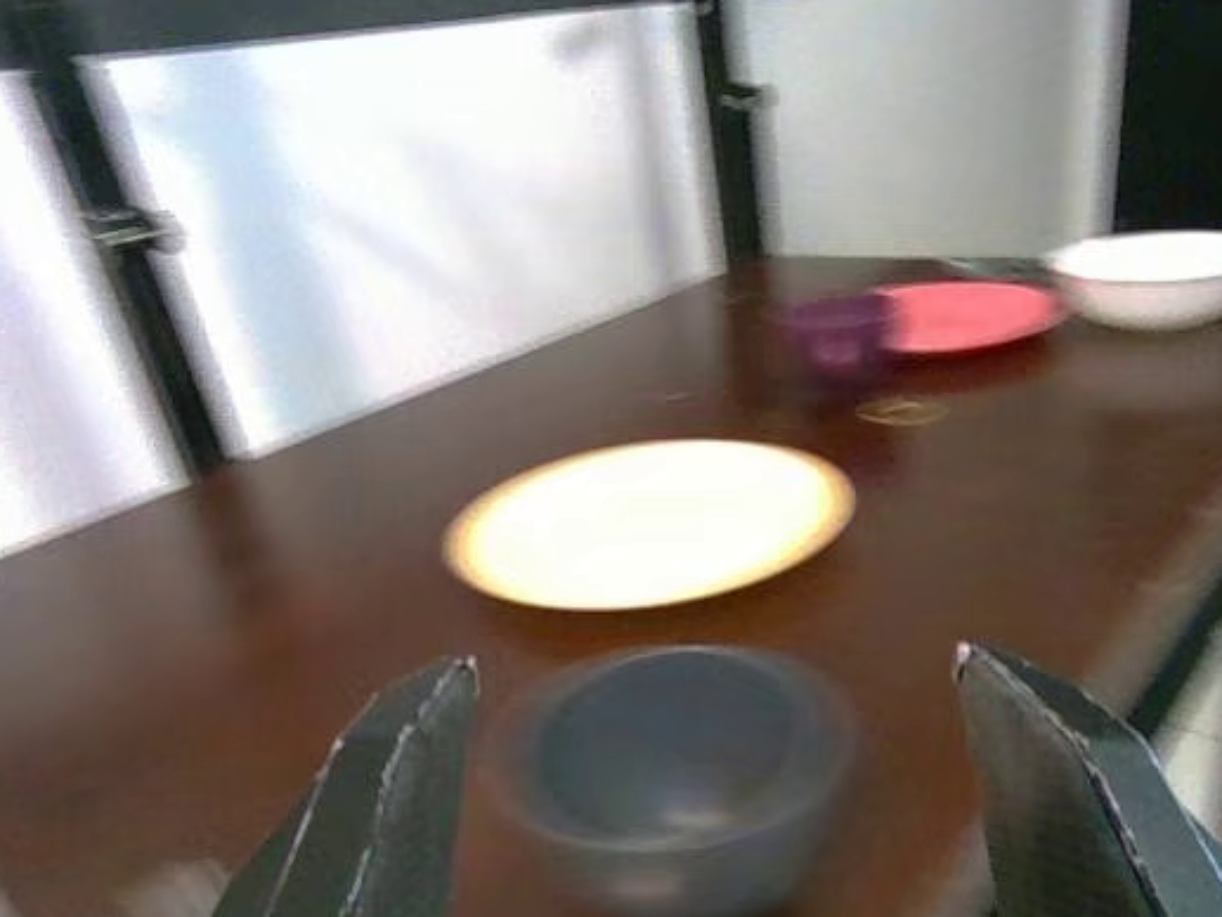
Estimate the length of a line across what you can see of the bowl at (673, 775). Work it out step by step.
Real size ≈ 9.4 cm
Endpoints: (529, 709), (819, 842)
Size in pixels = sqrt((819 - 529)^2 + (842 - 709)^2) = 319 px
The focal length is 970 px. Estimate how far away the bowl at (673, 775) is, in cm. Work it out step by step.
Depth = focal length * real size / size in pixels = 970 * 9.4 / 319 = 28.6 cm
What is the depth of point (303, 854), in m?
0.08
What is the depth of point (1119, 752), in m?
0.08
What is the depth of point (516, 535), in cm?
54.4
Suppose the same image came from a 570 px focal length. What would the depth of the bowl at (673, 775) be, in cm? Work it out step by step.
Depth = focal length * real size / size in pixels = 570 * 9.4 / 319 = 16.8 cm
